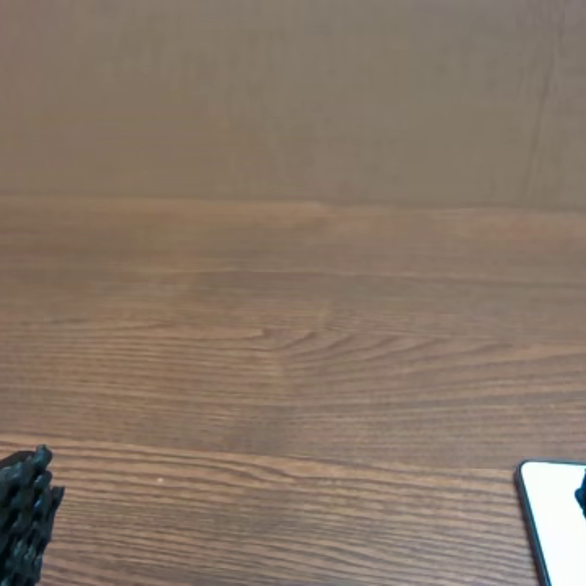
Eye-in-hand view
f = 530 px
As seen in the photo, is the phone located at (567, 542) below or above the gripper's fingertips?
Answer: below
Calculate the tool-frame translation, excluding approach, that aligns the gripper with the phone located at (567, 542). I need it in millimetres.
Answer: right: 128 millimetres / down: 150 millimetres
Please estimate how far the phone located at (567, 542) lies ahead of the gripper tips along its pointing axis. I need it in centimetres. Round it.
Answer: 11 centimetres
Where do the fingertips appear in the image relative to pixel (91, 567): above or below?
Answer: above
